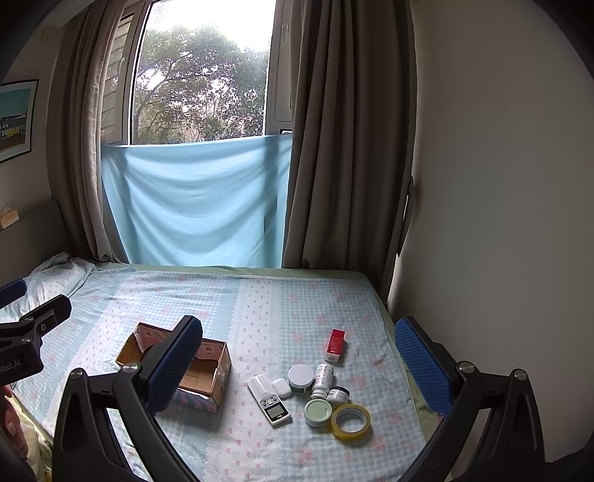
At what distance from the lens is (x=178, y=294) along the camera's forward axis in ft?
2.905

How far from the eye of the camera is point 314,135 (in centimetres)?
85.3

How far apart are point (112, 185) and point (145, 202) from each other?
0.294m

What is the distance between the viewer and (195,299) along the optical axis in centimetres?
86.9

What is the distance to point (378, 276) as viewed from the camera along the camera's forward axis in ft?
3.690

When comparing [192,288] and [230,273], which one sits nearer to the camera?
[192,288]

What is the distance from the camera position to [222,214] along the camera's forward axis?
120.3cm

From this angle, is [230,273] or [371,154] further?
[230,273]

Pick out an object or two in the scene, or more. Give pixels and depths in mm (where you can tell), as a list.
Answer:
- green-lidded jar (317,412): 461 mm
- yellow tape roll (351,421): 458 mm
- white earbud case (281,388): 548 mm
- white-lidded jar (301,376): 546 mm
- red box (335,345): 659 mm
- wall (501,185)

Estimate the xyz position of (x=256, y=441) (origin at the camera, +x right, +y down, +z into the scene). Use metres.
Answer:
(-0.098, 0.456, 0.405)

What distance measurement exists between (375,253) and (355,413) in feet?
2.579

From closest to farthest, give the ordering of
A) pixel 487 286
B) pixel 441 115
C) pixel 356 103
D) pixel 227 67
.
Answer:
pixel 487 286, pixel 441 115, pixel 356 103, pixel 227 67

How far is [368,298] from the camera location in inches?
35.95

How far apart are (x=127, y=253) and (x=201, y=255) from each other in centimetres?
60.8

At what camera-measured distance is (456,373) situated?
0.062 m

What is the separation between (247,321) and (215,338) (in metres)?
0.138

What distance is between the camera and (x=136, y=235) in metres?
1.218

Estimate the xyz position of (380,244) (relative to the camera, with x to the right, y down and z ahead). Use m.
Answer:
(0.407, -0.047, 1.060)
